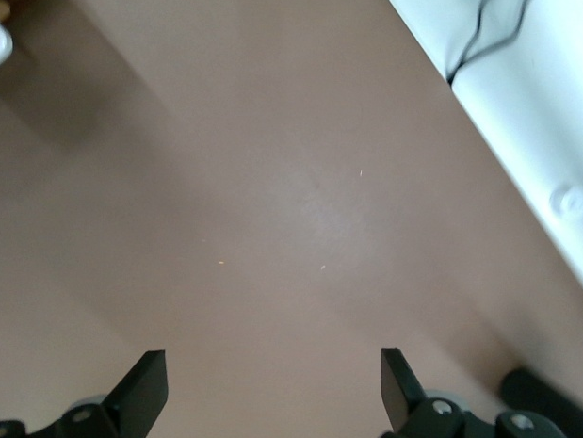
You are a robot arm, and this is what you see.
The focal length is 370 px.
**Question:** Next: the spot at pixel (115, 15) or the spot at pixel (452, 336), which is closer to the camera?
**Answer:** The spot at pixel (115, 15).

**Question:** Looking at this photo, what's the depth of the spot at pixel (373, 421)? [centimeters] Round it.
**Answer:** Approximately 68 centimetres.

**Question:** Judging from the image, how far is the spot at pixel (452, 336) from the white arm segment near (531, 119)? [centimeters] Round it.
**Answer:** Approximately 40 centimetres.

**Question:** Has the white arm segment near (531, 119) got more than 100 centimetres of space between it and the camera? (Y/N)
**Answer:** N.

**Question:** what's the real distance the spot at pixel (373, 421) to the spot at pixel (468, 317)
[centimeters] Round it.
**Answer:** Approximately 27 centimetres.

